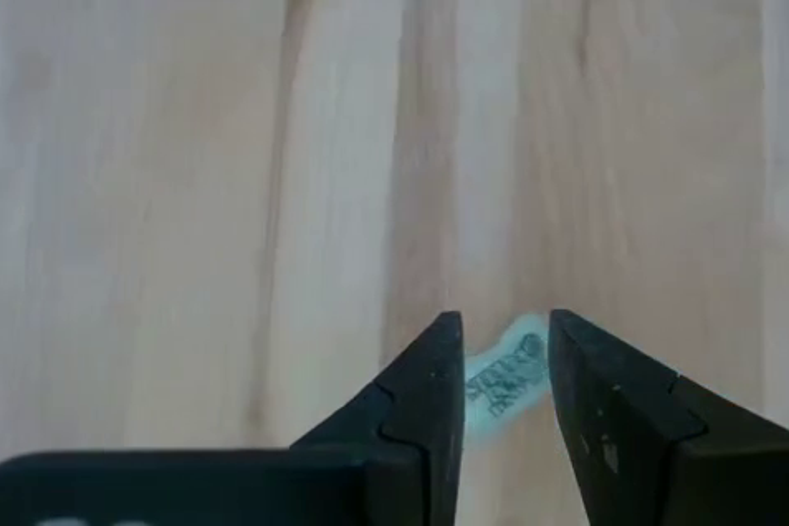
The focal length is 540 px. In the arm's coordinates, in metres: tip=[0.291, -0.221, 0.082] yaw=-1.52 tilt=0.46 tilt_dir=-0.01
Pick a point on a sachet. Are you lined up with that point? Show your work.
Sachet: pixel (510, 368)
Spot straight below the gripper: (474, 314)
Gap right in the picture ≈ 0.012 m
Gap up in the picture ≈ -0.018 m
Picture right, in the arm's axes = (cos(yaw), sin(yaw)) = (cos(-1.52), sin(-1.52)) = (0.051, -0.999)
Picture up, in the arm's axes = (-sin(yaw), cos(yaw)) = (0.999, 0.051)
Move = gap right × picture right + gap up × picture up = 0.012 × (0.051, -0.999) + (-0.018) × (0.999, 0.051) = (-0.017, -0.013) m
New position = tip + move = (0.291, -0.221) + (-0.017, -0.013) = (0.274, -0.234) m
Length of the move = √((-0.017)² + (-0.013)²) = 0.021 m
Lined up (within 0.02 m)? 0.021 ≥ 0.02, so no
